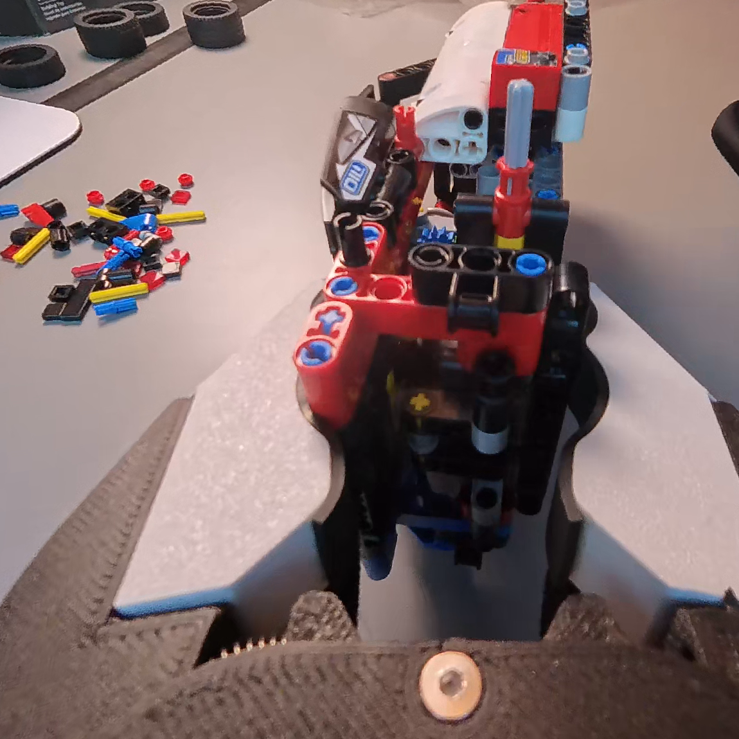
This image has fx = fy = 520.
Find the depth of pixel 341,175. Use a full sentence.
Pixel 341,175 has a depth from the camera of 11.1cm.
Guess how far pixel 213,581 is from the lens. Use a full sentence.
In this image, the depth of pixel 213,581 is roughly 6.9cm.
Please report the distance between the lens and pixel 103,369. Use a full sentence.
The picture puts pixel 103,369 at a depth of 23.2cm.
